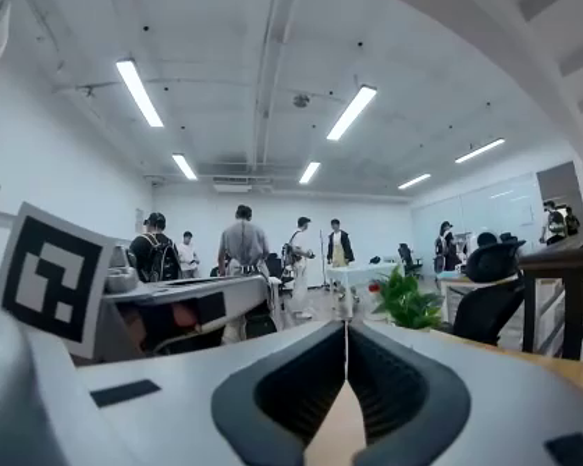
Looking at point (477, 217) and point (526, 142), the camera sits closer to point (526, 142).
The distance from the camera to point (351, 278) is 3.29 meters.
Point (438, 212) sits 5.15 meters from the camera.
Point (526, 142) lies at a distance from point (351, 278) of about 5.06 meters.
